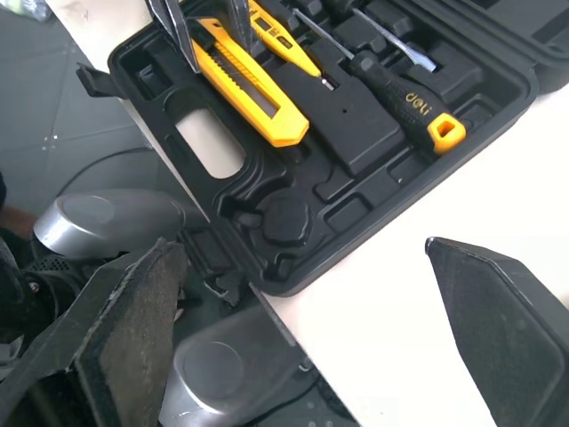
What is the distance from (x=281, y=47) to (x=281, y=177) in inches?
3.72

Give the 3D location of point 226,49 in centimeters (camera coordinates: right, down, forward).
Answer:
(-3.6, -10.2, 21.3)

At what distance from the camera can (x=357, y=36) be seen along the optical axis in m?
0.226

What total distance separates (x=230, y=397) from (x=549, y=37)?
34.3 cm

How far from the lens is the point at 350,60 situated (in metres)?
0.222

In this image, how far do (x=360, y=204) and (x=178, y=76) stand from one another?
15.5 cm

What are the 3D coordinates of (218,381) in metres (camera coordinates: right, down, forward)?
(-0.058, 0.144, 0.304)

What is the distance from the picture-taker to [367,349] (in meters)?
0.172

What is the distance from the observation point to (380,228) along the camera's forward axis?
181 mm

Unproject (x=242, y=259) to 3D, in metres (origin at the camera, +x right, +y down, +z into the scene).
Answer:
(-0.022, 0.022, 0.179)

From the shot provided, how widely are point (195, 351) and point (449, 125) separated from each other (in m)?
0.270

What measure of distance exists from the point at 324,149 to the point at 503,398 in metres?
0.161

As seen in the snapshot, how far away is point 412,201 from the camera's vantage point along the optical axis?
0.182 meters

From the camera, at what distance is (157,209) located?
0.446 meters

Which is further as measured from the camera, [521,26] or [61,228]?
[61,228]

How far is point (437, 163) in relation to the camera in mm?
179

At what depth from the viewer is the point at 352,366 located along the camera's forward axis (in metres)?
0.171

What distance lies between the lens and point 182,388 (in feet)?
0.944

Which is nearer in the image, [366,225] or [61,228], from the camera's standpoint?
[366,225]

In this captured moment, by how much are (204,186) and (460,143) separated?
0.461 ft
